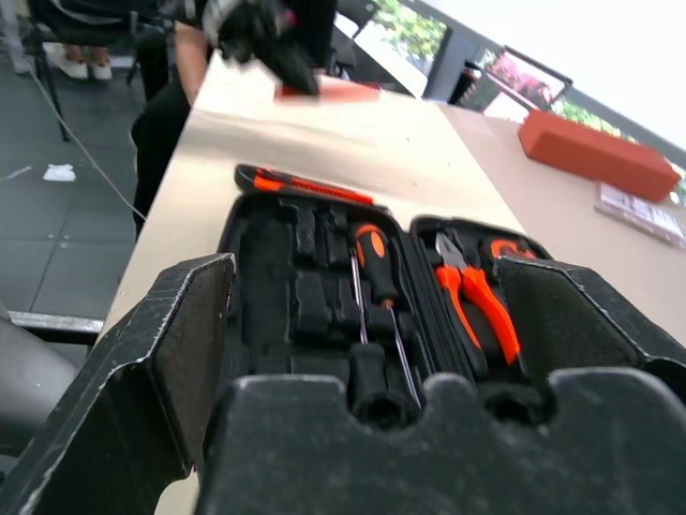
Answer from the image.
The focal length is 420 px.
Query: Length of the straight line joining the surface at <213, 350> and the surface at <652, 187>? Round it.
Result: About 30 inches.
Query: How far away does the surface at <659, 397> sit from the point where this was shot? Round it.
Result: About 2 inches.
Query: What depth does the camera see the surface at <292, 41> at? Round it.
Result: About 15 inches.
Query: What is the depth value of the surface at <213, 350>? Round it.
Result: About 3 inches.
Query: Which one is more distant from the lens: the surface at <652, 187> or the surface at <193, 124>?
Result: The surface at <652, 187>.
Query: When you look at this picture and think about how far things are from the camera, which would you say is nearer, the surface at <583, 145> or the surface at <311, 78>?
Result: The surface at <311, 78>.
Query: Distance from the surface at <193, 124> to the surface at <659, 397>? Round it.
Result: About 19 inches.
